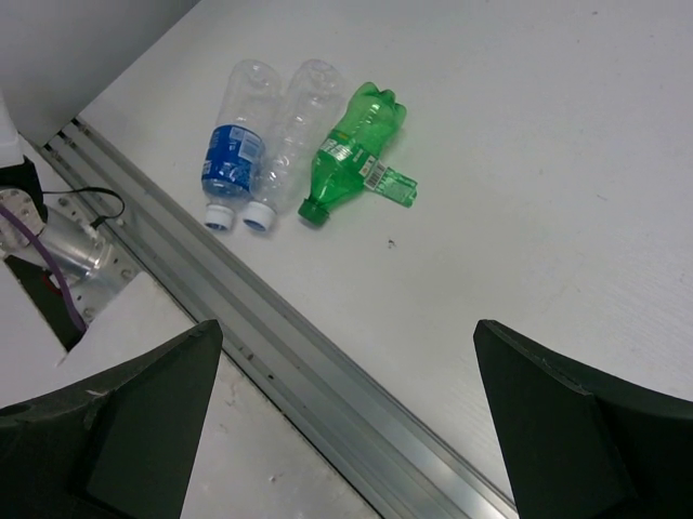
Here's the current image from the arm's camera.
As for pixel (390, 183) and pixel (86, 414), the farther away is pixel (390, 183).
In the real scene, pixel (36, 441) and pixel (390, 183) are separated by 16.7 inches, point to point.
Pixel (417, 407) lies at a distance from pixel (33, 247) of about 17.0 inches.
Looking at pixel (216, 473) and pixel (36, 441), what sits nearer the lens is pixel (36, 441).
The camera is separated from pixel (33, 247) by 17.8 inches.
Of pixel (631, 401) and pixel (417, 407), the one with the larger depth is pixel (417, 407).
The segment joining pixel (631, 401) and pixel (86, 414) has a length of 3.8 inches.
